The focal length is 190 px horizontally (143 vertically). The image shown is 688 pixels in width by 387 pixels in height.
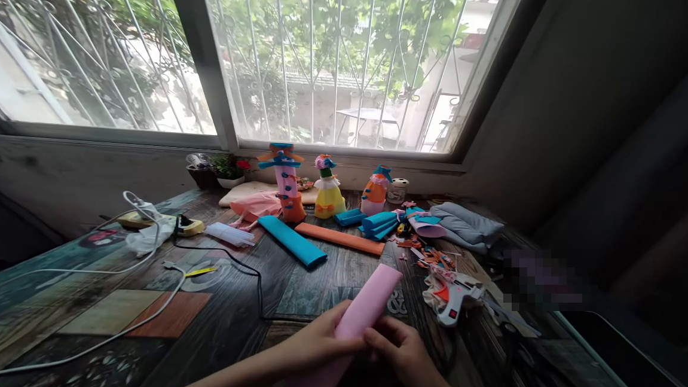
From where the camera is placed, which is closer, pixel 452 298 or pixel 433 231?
pixel 452 298

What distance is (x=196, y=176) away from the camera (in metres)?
0.764

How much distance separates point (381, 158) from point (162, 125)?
2.823m

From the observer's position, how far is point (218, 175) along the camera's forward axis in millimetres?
753

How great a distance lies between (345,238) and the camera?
485mm

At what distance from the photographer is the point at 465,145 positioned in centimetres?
70.4

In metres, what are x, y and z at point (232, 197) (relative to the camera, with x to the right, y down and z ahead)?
(-0.383, 0.016, 0.678)

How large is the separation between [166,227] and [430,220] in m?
0.683

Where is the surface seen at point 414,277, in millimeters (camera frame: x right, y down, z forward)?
(155, 242, 396)

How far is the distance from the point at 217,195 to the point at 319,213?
0.442m

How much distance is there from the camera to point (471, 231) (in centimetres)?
49.8

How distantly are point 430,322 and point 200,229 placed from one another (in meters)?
0.591

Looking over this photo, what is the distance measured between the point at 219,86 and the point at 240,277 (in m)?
0.753

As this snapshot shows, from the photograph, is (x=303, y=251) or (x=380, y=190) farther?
(x=380, y=190)

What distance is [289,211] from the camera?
56.7cm

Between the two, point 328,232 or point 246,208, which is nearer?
point 328,232

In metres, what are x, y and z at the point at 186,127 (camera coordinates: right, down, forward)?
(-2.097, -1.173, 2.665)

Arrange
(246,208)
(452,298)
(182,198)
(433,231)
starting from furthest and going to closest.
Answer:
(182,198) > (246,208) > (433,231) > (452,298)

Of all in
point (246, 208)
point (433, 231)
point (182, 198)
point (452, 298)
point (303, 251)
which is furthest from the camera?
point (182, 198)

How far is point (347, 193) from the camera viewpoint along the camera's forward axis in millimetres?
818

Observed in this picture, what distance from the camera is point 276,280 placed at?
1.273ft

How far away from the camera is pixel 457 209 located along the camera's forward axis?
1.880ft

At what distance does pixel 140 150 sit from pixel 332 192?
80.8 cm
